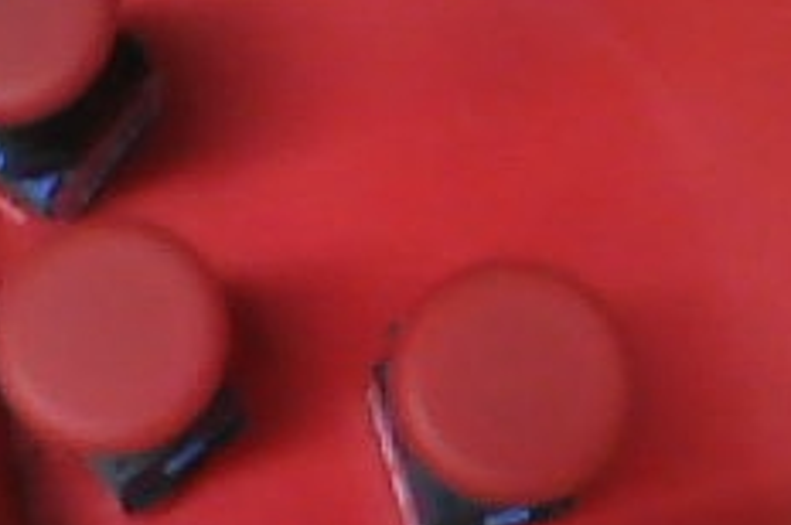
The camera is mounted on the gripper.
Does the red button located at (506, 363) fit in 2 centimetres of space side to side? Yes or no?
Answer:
No
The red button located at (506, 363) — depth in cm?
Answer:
Roughly 26.0 centimetres from the viewpoint.
